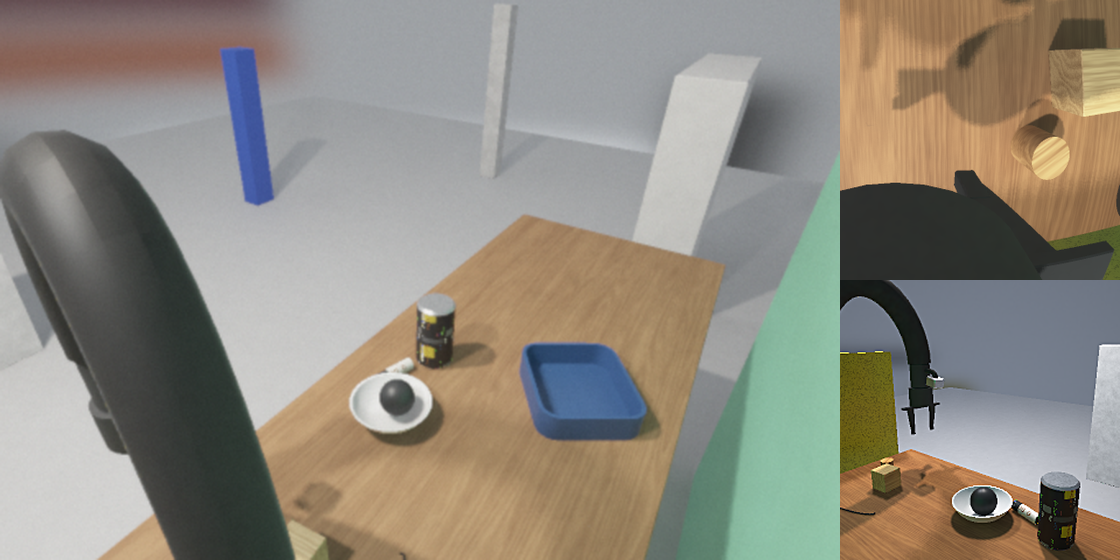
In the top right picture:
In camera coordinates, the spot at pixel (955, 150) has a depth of 9.7 in.
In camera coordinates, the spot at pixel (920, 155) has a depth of 9.4 in.
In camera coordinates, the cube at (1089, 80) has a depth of 8.4 in.
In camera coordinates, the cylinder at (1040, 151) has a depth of 8.8 in.
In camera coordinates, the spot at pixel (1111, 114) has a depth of 11.3 in.
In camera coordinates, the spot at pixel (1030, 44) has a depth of 9.6 in.
